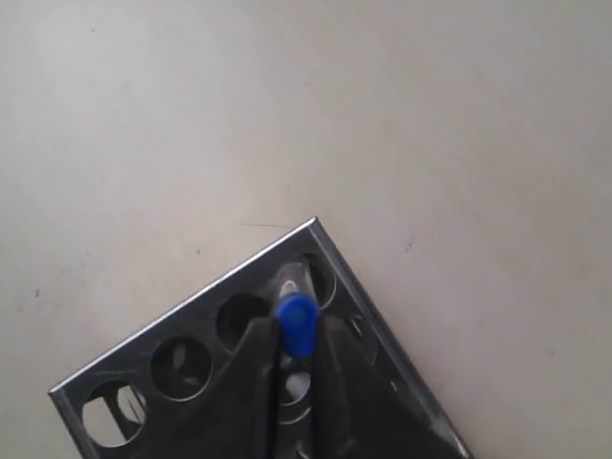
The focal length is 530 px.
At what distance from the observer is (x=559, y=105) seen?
0.293 m

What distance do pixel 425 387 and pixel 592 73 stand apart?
0.709ft

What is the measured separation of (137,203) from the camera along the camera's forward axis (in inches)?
11.02

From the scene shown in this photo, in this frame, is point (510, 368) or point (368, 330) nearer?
point (368, 330)

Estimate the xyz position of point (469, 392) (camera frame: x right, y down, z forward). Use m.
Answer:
(0.081, 0.080, 0.266)

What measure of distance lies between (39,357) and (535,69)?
0.999 ft

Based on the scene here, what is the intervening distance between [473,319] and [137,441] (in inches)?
6.77

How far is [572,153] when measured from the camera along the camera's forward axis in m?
0.289

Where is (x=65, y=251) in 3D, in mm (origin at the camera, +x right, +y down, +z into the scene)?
(-124, 12, 274)

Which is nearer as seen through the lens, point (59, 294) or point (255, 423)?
point (255, 423)

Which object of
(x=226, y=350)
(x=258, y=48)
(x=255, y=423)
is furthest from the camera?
(x=258, y=48)

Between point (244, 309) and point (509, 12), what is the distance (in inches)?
9.28

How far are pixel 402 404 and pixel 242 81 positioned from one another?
0.243 metres

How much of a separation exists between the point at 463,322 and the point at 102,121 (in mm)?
220

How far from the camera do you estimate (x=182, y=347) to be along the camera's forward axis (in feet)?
0.614

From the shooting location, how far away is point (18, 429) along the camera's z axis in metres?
0.257

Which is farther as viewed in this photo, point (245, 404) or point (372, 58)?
point (372, 58)

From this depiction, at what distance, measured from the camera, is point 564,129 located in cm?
29.1

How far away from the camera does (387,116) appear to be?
292 mm

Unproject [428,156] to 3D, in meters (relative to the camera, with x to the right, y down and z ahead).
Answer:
(0.067, -0.040, 0.288)

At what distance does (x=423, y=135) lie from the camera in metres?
0.290

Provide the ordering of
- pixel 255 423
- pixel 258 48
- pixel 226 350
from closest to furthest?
pixel 255 423 → pixel 226 350 → pixel 258 48

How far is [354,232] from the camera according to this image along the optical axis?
0.919ft
